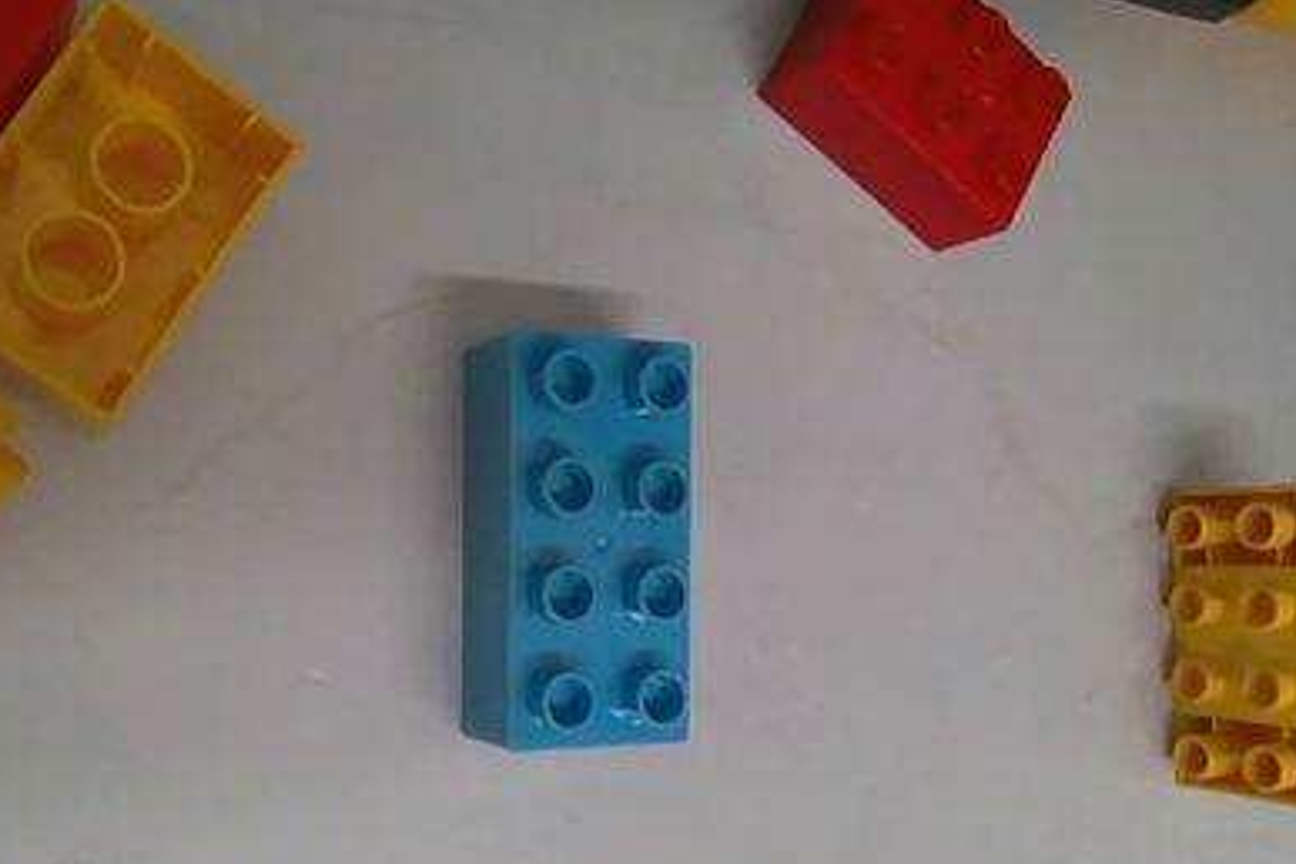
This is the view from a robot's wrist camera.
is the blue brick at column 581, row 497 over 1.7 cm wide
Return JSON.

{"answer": true}

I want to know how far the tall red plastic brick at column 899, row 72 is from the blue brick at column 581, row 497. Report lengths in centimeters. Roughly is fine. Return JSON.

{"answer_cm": 10}

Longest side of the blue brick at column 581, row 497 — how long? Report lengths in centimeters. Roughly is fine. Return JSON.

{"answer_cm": 6}

